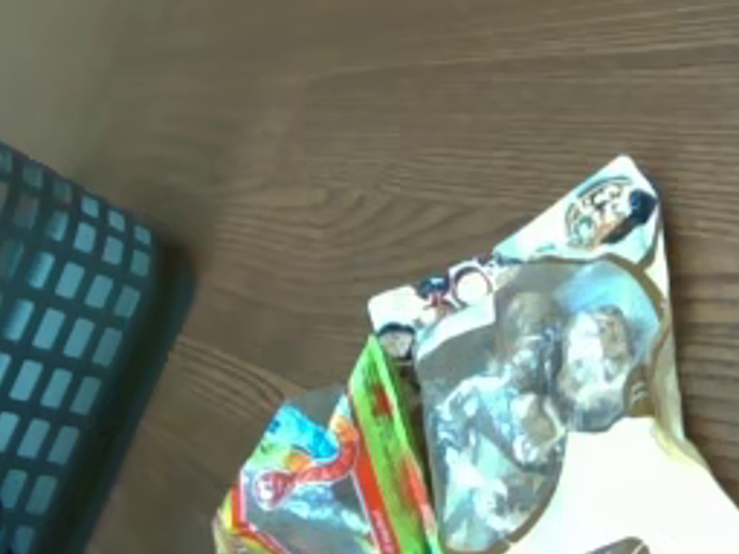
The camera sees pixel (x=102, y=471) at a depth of 27.1 inches.
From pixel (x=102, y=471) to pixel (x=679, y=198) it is 18.1 inches.
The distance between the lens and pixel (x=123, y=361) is 26.7 inches.
